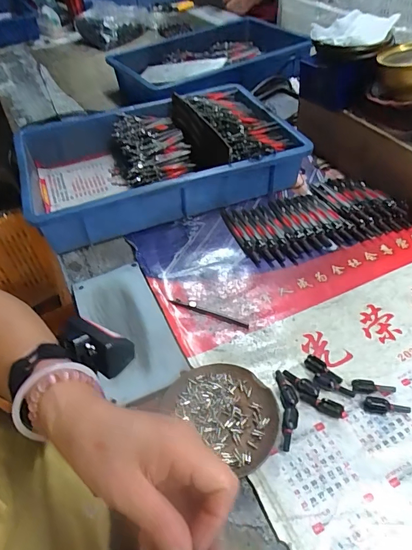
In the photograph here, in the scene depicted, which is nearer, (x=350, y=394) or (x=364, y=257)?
(x=350, y=394)

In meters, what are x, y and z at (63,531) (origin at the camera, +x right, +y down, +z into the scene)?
(-0.137, 0.248, 0.396)

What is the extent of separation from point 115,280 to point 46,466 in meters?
0.233

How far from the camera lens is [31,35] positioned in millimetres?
1555

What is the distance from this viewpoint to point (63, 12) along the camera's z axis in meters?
1.527

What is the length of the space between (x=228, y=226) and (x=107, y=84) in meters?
0.711

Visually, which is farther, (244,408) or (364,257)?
(364,257)

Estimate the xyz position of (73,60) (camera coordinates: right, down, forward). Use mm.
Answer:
(-425, -687, 1311)

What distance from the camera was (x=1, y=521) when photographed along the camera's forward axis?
12.17 inches

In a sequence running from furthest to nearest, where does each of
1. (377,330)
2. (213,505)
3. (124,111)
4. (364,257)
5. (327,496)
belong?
1. (124,111)
2. (364,257)
3. (377,330)
4. (327,496)
5. (213,505)

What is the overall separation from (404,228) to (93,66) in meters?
1.061

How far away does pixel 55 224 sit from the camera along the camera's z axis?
1.817 ft

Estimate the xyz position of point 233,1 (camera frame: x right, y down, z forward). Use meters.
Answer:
(0.089, -0.890, 1.334)

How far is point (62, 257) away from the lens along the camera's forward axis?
604 mm

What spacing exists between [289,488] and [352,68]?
595 millimetres

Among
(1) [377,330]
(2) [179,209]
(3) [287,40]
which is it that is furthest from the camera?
(3) [287,40]

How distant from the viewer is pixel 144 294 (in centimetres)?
53.3

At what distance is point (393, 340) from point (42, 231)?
1.530ft

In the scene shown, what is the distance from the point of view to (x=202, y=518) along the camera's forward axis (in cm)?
24.3

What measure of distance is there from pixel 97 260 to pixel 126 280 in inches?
2.90

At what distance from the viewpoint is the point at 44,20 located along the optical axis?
1.534m

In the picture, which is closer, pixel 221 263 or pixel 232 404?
pixel 232 404

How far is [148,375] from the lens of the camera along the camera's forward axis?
446 mm
